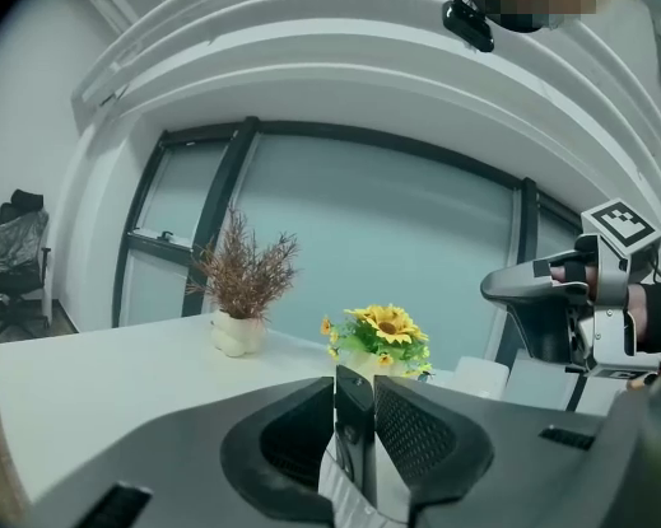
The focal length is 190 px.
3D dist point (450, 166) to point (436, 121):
27.8 centimeters
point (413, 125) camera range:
79.6 centimeters
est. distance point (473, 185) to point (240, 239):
114.2 centimeters
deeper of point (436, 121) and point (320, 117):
point (320, 117)
